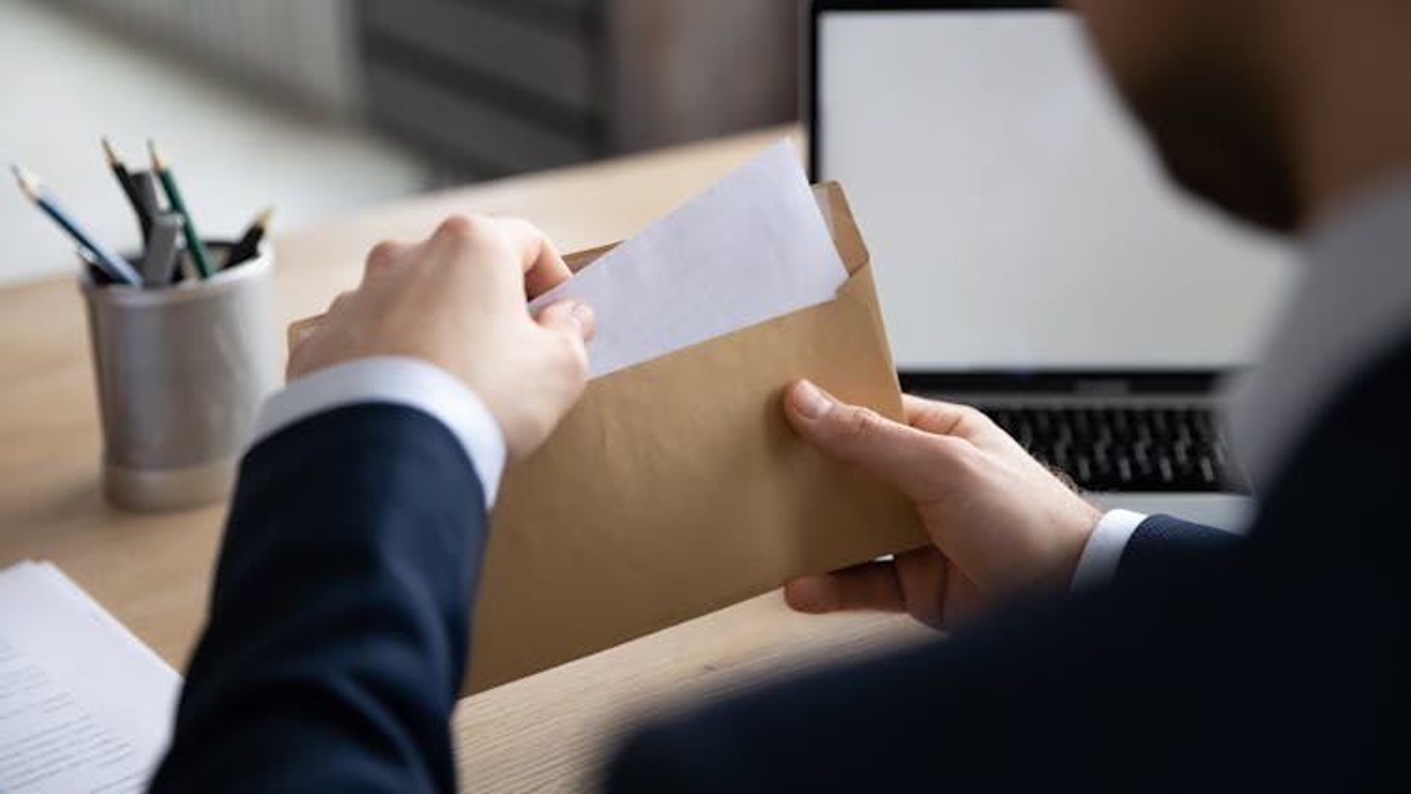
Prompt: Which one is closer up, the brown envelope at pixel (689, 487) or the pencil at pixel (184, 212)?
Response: the brown envelope

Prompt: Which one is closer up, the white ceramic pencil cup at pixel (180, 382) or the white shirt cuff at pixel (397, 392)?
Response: the white shirt cuff

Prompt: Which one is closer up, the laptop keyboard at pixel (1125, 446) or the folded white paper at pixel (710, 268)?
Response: the folded white paper

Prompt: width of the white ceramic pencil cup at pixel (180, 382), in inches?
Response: 2.9 in

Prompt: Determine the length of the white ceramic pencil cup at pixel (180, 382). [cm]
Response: 12.0 cm

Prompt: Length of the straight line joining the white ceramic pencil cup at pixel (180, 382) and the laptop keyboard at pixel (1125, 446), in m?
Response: 0.426 m

